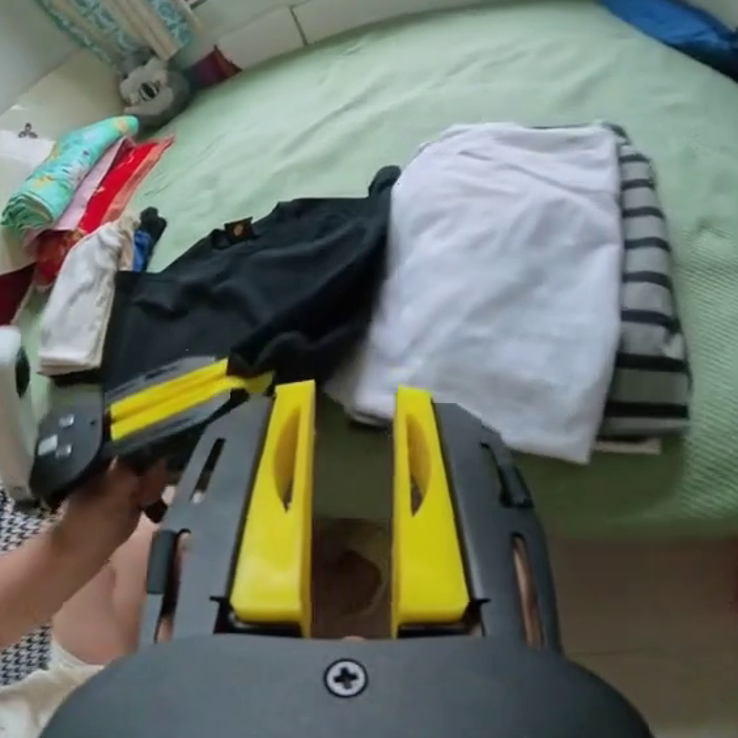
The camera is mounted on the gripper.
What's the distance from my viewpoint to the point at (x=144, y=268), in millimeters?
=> 671
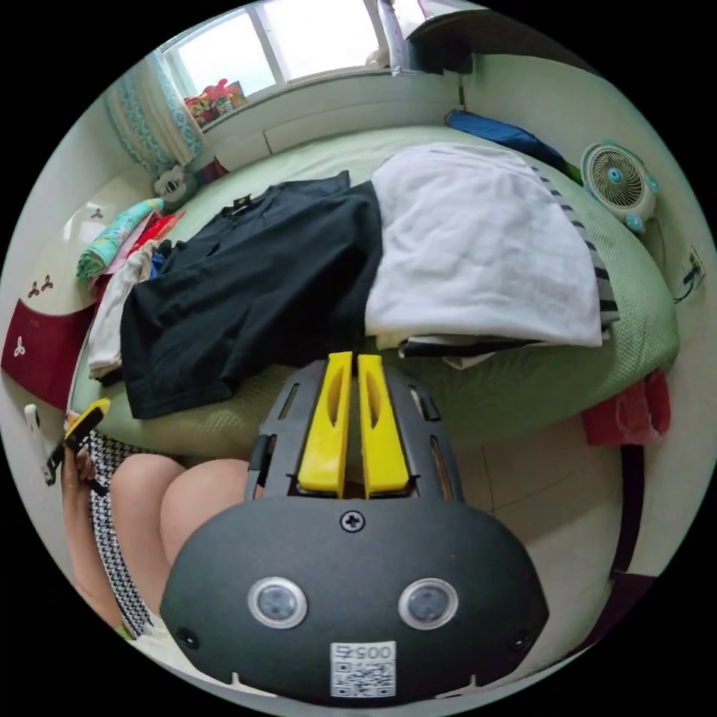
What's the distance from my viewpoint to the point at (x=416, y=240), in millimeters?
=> 174
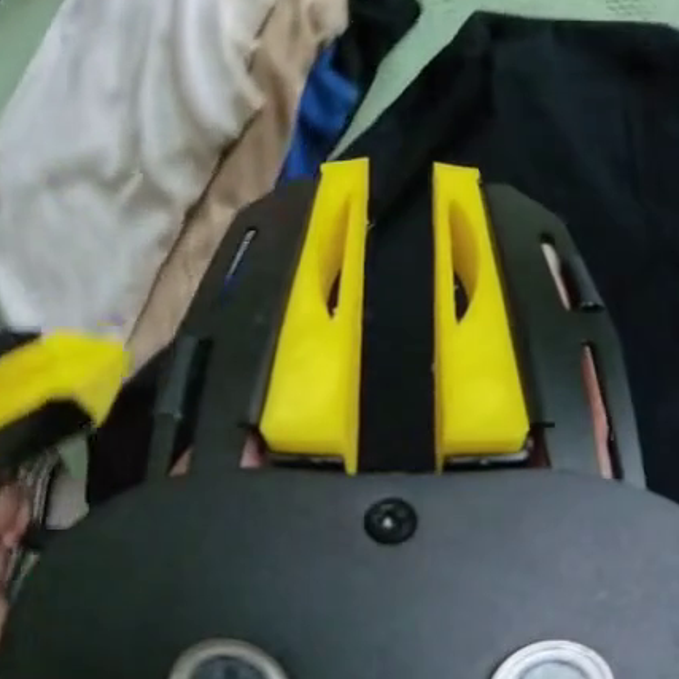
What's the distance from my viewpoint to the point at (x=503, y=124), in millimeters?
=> 218
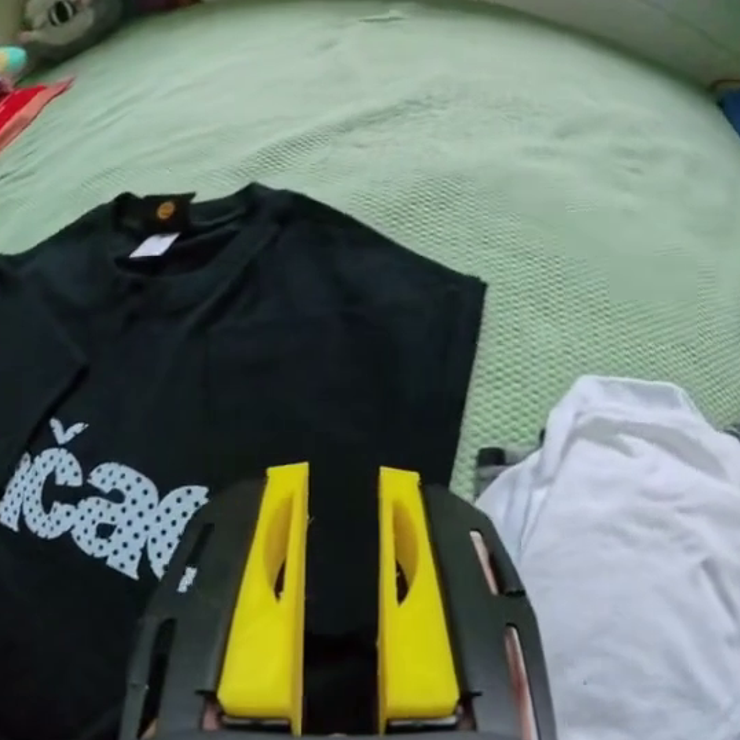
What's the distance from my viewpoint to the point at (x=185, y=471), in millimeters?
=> 243
